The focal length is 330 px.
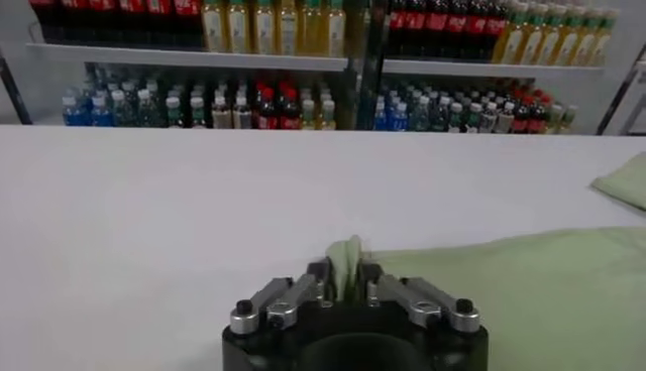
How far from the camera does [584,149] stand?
1.459 ft

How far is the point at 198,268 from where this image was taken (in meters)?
0.23

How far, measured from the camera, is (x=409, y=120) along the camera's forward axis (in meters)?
1.21

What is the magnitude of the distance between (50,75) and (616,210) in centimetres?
138.8

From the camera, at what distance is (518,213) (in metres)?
0.31

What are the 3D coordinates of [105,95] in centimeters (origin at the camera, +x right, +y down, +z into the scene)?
(-67.4, -29.6, 102.2)

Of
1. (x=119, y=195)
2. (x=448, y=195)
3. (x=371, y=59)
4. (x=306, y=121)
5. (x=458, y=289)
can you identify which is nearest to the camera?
(x=458, y=289)

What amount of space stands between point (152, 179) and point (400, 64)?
3.135 ft

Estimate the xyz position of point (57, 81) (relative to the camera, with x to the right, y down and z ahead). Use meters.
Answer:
(-0.853, -0.352, 1.057)

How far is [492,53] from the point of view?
1.16m

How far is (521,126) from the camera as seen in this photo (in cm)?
128.3

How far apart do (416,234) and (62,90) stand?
127.5 cm

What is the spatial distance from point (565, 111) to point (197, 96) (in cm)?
138.3

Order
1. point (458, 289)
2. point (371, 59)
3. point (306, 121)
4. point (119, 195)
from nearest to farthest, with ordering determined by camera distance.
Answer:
point (458, 289) → point (119, 195) → point (371, 59) → point (306, 121)

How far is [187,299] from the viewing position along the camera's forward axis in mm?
204

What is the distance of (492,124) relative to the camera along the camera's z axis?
1.24 metres

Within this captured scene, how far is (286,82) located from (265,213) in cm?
98.4

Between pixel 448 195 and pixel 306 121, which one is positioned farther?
pixel 306 121

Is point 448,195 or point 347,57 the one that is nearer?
point 448,195

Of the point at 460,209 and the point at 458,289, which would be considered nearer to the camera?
the point at 458,289

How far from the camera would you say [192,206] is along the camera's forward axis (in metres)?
0.28

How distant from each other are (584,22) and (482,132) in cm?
47.9

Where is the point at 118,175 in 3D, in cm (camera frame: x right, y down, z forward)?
(-18.7, -1.4, 30.2)
